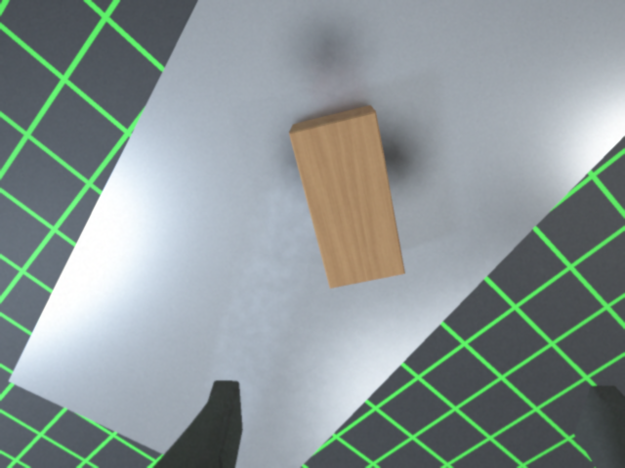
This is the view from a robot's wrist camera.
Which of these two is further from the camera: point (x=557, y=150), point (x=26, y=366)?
Point (x=26, y=366)
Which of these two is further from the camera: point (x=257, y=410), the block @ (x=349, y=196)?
Point (x=257, y=410)
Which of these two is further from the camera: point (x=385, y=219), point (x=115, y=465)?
Point (x=115, y=465)
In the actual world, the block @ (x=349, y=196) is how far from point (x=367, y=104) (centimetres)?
Around 5.1 centimeters
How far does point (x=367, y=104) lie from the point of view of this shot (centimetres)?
Around 22.1 centimeters
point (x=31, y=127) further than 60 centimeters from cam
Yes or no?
No
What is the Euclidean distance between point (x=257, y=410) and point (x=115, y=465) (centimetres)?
Around 13.2 centimeters
